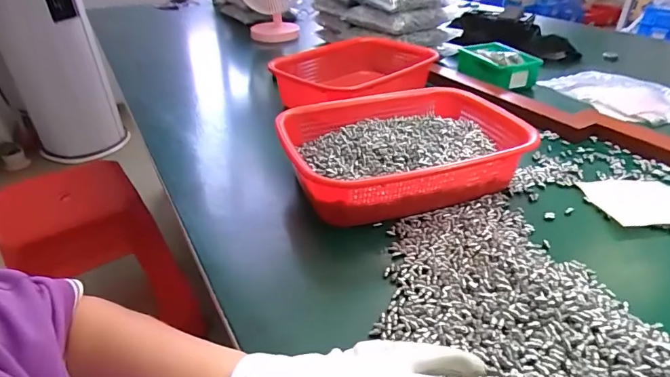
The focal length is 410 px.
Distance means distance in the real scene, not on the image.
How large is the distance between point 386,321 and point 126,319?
7.90 inches

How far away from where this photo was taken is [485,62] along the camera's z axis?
0.822 metres

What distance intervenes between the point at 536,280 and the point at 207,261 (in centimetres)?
115.1

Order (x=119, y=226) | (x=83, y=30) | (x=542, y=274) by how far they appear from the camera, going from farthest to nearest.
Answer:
(x=83, y=30) > (x=119, y=226) > (x=542, y=274)

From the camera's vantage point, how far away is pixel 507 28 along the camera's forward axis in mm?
1097

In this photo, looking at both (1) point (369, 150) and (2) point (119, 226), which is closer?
(1) point (369, 150)

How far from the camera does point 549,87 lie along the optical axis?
0.797m

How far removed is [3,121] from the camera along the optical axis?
2021 millimetres

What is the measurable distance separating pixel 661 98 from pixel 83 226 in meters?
1.196

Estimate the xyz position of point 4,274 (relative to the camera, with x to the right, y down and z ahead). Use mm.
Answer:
(-223, 58, 278)

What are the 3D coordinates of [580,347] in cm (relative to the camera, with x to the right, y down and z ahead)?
(18.5, 12.0, 31.0)

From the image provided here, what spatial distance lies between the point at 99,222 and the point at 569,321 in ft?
3.134

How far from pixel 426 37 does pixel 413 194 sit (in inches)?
22.97

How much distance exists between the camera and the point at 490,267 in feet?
1.244

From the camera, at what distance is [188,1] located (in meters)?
1.434

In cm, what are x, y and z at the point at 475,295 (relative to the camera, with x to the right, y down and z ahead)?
(12.2, 9.3, 35.7)

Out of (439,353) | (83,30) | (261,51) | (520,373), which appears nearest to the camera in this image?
(439,353)

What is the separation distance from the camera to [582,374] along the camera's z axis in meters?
0.293

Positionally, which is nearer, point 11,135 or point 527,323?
point 527,323

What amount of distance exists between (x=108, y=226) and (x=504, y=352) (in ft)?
2.972

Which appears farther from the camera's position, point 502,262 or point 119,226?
point 119,226

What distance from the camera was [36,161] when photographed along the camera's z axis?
2.027 metres

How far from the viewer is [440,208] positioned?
472mm
